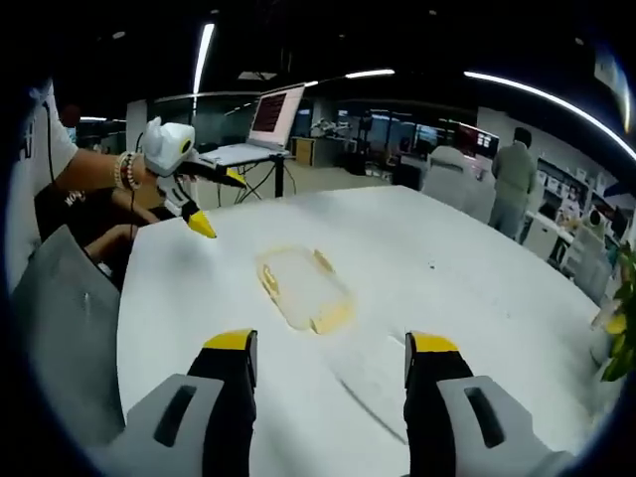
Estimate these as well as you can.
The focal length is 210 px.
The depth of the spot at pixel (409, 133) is 4.238 m.
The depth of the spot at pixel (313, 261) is 0.395 m.
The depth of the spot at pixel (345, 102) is 4.668 m.
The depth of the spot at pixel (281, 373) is 0.201 m.
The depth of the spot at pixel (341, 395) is 0.184 m.
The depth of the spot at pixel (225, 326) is 0.242 m.
